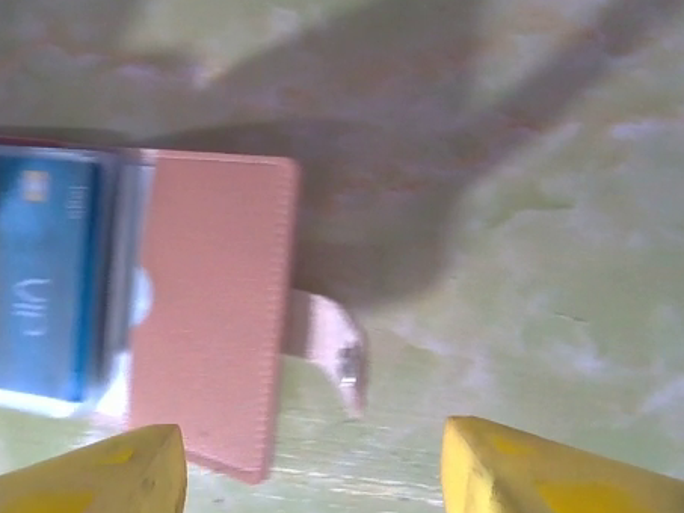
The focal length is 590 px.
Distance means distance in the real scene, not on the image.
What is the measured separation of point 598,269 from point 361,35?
0.378 ft

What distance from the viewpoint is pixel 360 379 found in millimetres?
214

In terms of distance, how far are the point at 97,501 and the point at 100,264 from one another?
0.499 ft

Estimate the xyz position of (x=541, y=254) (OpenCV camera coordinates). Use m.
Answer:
(0.068, -0.001, 0.207)

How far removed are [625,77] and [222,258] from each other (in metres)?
0.149

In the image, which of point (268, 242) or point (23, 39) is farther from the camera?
point (23, 39)

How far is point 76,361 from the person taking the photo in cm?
20.6

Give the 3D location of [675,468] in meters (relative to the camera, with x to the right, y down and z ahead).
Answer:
(0.111, 0.071, 0.208)

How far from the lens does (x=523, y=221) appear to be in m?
0.206

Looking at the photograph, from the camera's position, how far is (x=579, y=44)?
20.1 cm

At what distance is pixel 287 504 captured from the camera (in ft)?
0.722

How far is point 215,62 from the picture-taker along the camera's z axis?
21.1 centimetres

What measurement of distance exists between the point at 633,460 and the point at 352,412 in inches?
3.77

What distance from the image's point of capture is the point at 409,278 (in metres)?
0.211

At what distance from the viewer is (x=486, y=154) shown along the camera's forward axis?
0.675 ft

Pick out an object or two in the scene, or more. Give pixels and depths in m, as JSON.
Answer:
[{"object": "card holder", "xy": [209, 310], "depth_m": 0.200}]
